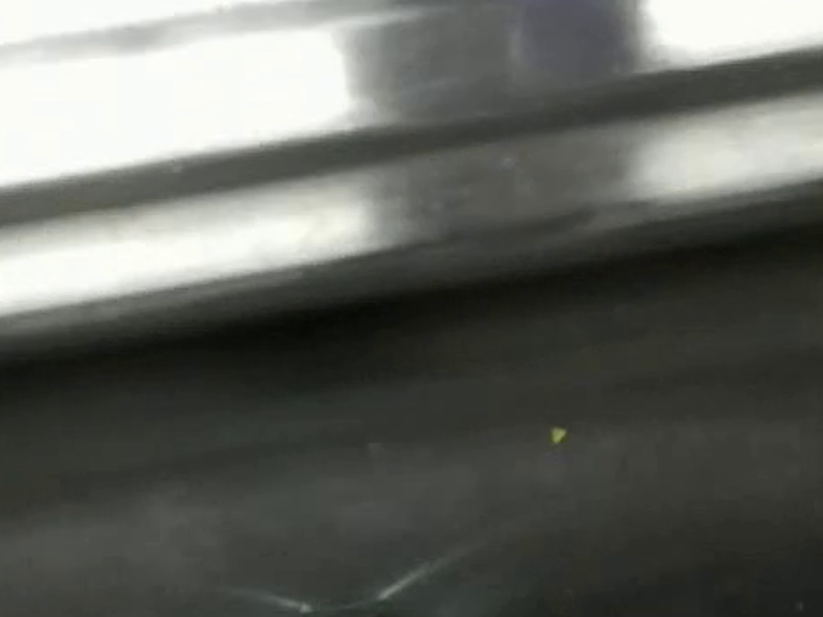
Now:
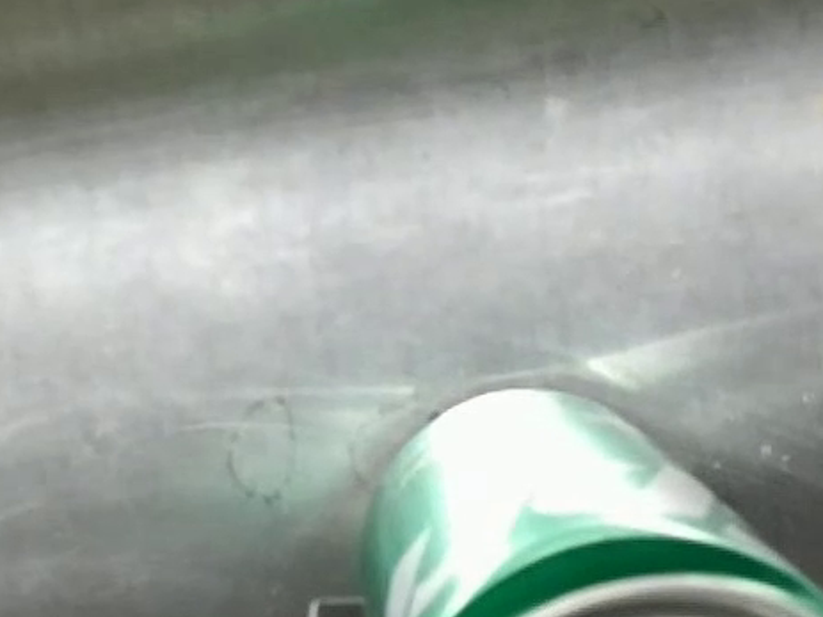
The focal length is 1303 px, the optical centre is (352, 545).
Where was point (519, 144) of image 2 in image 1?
[353, 471]
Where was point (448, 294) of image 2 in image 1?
[311, 563]
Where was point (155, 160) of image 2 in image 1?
[121, 487]
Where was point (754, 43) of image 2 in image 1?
[498, 407]
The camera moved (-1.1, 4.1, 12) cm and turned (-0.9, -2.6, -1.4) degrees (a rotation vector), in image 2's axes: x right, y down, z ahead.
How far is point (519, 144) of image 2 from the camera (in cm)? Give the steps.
Match in image 1: (353, 471)
Lens distortion: small
Corrected for the turn = (353, 471) rotated by (0.9, 2.6, 1.4) degrees = (414, 451)
Disparity in y = 451 - 144 = 307 px
Pixels from centre = 451 - 545 = -94 px
Depth = (focal length × move down - pixels from centre × move ahead) / disparity = (1303 × 4.1 - (-94) × 12) / 307 = (5342.3 - (-1128)) / 307 = 6470.3 / 307 = 21.1 cm
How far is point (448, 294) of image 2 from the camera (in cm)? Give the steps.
Match in image 1: (311, 563)
Lens distortion: small
Corrected for the turn = (311, 563) rotated by (0.9, 2.6, 1.4) degrees = (370, 542)
Disparity in y = 542 - 294 = 248 px
Pixels from centre = 542 - 545 = -3 px
Depth = (focal length × move down - pixels from centre × move ahead) / disparity = (1303 × 4.1 - (-3) × 12) / 248 = (5342.3 - (-36)) / 248 = 5378.3 / 248 = 21.7 cm
